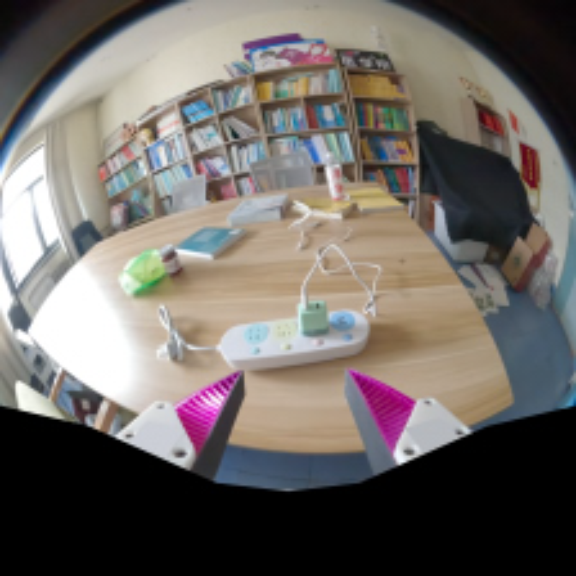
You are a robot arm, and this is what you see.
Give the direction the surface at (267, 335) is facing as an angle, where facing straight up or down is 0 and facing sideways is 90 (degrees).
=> 1
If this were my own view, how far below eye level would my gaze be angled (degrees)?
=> 38
